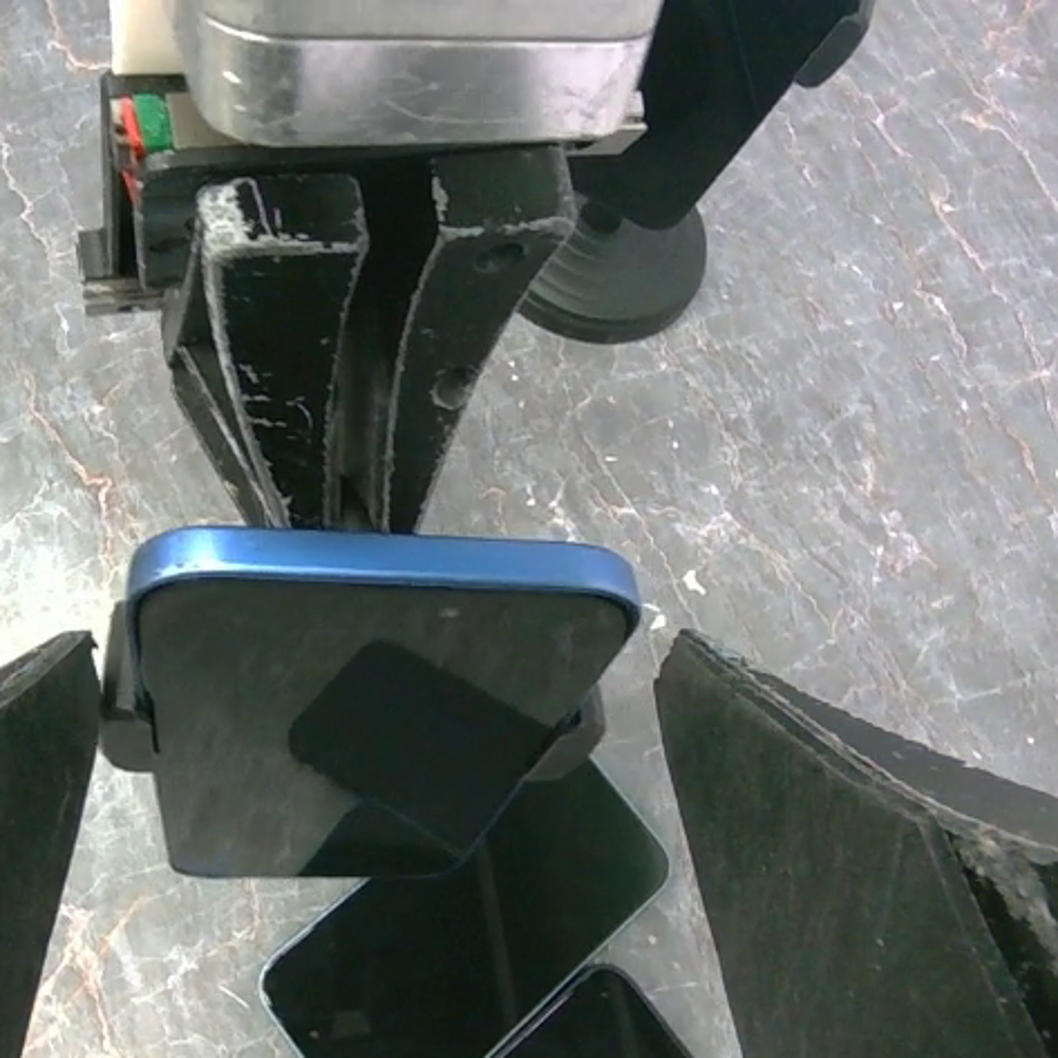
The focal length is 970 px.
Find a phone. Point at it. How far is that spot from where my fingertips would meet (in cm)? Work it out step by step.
Where the fingertips would meet: at (378, 649), depth: about 15.0 cm
Phone: at (370, 665), depth: about 14.1 cm
Ahead = object depth - fingertip depth = 14.1 - 15.0 = -0.9 cm
Right of the fingertips: about -0.1 cm
Down from the fingertips: about 0.1 cm
Distance = sqrt(ahead^2 + right^2 + down^2) = sqrt((-0.9)^2 + (-0.1)^2 + 0.1^2) = 0.9 cm
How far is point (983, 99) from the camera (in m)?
0.547
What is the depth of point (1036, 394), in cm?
47.1
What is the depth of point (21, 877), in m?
0.116
